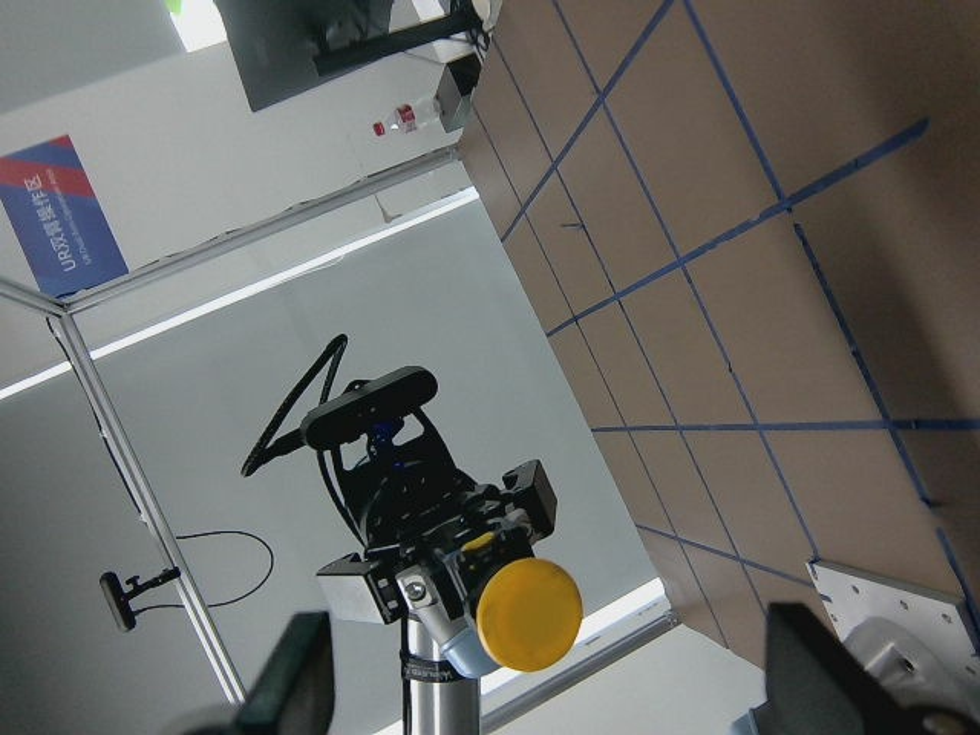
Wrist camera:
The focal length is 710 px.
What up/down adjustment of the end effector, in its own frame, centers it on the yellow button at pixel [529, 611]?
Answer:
down by 3.4 centimetres
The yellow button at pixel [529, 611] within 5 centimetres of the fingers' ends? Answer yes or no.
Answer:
no
